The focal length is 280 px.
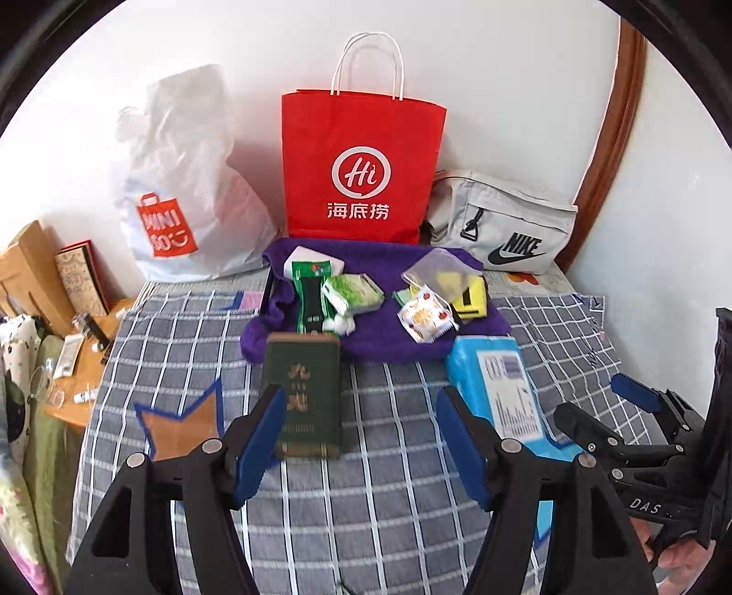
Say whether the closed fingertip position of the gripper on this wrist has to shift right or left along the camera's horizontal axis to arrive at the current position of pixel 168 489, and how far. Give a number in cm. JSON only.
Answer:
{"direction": "left", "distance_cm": 5.8}

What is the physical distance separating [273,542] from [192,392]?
19.8cm

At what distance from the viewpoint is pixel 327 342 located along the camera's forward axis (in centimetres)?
29.0

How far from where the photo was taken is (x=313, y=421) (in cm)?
23.2

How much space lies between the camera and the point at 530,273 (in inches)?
20.59

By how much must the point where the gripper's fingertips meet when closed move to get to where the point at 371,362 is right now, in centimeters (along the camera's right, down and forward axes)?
(1.2, 1.9, 21.3)

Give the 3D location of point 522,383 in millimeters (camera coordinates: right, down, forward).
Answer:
(187, 76, 283)

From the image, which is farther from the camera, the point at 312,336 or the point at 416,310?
the point at 416,310

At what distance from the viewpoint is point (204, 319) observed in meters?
0.36

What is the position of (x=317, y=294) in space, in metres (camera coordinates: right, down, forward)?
(-0.060, -0.033, 0.375)

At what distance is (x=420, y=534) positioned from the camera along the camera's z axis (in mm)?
218

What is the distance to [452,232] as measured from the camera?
0.48m

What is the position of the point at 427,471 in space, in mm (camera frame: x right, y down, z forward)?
(71, 165, 265)

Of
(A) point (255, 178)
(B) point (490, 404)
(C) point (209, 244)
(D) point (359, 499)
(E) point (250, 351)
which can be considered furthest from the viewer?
(A) point (255, 178)

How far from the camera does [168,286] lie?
38.8cm

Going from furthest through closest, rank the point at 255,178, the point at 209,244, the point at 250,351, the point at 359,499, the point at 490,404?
the point at 255,178 > the point at 209,244 > the point at 250,351 > the point at 490,404 > the point at 359,499

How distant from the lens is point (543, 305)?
465 mm

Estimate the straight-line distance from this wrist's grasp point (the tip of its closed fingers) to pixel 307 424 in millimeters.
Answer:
124

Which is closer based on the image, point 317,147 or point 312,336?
point 312,336

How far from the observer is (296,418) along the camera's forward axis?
0.23 meters

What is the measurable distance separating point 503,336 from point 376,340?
17.6cm

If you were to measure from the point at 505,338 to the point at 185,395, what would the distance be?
40.3 cm

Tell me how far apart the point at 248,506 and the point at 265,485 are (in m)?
0.03

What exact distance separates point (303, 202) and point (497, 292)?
369mm

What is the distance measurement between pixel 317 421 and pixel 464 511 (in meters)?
0.19

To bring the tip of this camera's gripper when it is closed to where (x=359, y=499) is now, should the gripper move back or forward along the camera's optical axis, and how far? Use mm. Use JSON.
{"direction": "forward", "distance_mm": 110}
